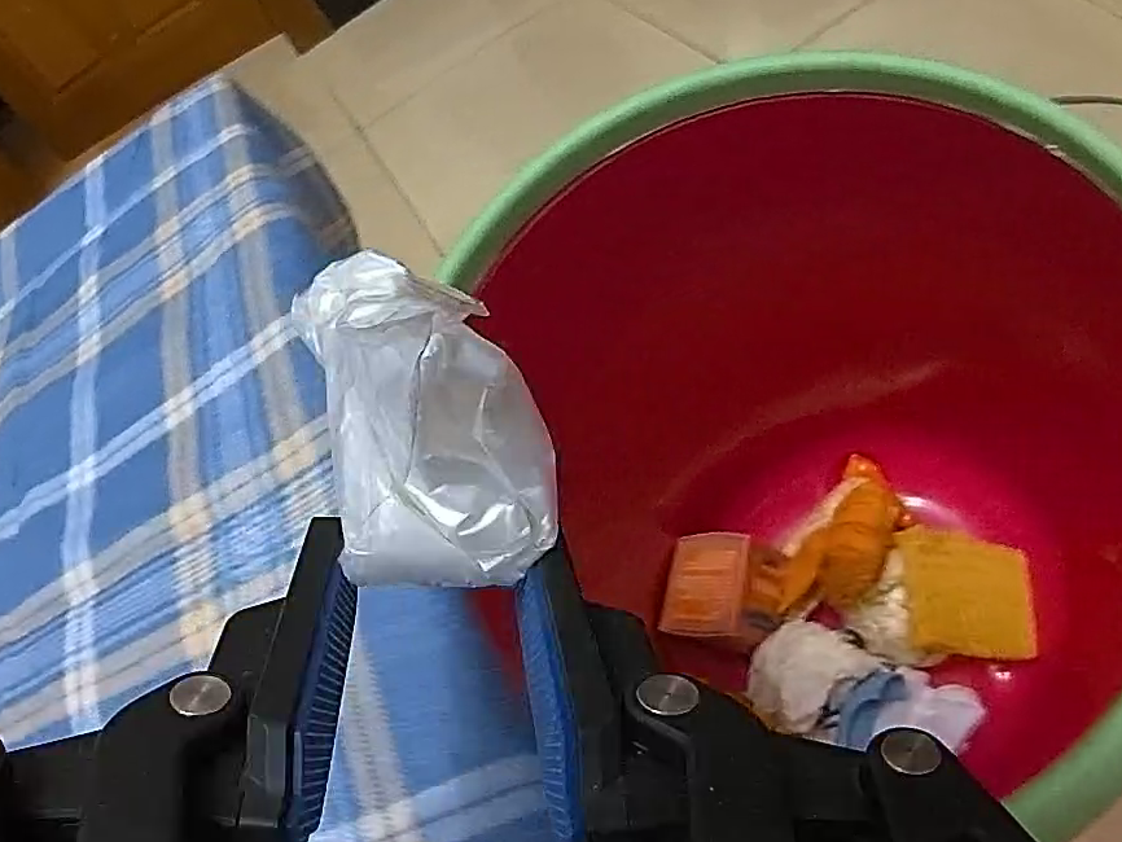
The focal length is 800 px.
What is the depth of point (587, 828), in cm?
6.3
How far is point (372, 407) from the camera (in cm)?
11.3
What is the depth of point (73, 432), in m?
0.273
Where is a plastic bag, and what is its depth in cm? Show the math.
Pixel: (442, 452)
Edges: (332, 438), (531, 399)
Size in pixels = sqrt((531 - 332)^2 + (438 - 399)^2) = 203 px
Real size ≈ 2.9 cm
Depth = focal length * real size / size in pixels = 800 * 2.9 / 203 = 11.4 cm
